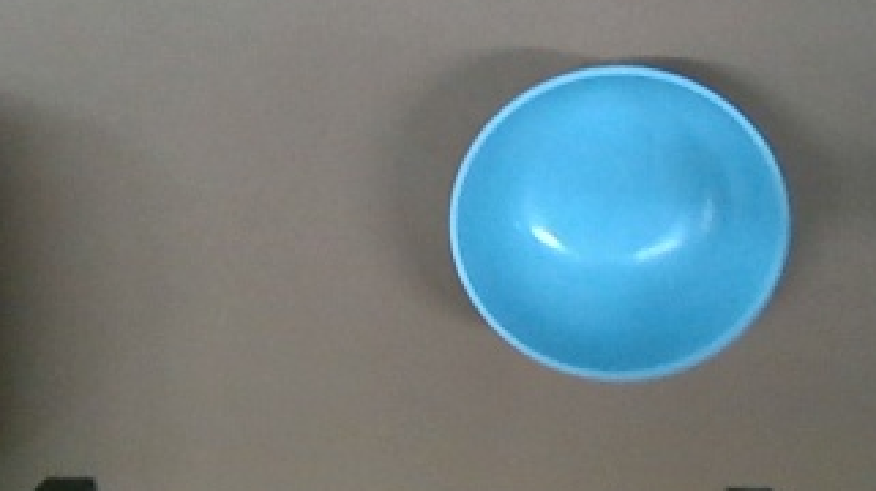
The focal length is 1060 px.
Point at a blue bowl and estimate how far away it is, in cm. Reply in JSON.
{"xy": [618, 200], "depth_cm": 46.8}
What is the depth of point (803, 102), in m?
0.462
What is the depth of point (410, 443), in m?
0.526
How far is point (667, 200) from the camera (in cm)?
46.4
